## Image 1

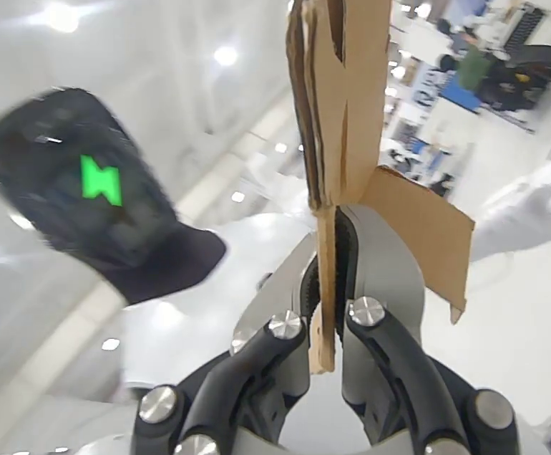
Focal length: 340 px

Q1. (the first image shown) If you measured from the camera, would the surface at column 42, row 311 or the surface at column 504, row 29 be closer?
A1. surface at column 504, row 29

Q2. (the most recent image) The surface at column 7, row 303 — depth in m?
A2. 4.92

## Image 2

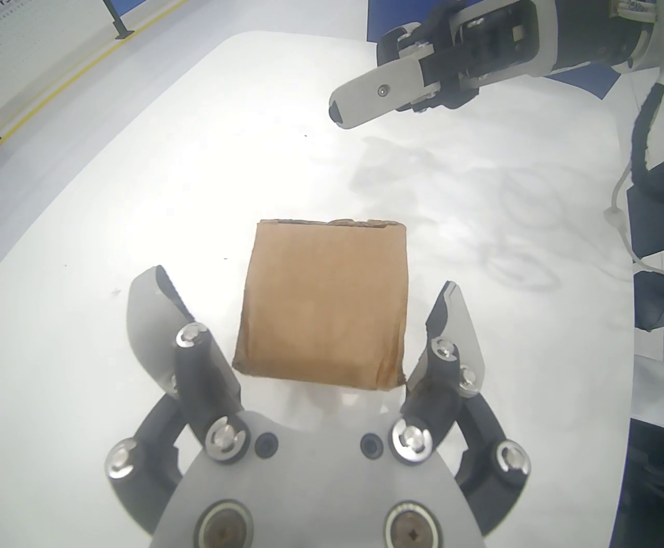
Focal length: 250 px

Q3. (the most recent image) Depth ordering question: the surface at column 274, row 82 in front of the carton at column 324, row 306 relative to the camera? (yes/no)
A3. no

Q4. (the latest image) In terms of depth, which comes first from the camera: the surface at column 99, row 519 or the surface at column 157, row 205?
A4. surface at column 99, row 519

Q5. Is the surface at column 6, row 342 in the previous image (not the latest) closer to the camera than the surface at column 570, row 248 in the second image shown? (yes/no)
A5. no

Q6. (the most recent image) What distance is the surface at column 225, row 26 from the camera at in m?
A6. 1.86

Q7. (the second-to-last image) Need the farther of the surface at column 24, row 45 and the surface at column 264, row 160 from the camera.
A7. surface at column 264, row 160

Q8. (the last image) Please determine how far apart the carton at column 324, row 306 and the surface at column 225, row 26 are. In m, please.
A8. 2.76

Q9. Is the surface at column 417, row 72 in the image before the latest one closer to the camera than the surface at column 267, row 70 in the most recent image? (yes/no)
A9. no

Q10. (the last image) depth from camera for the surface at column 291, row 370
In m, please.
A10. 0.11

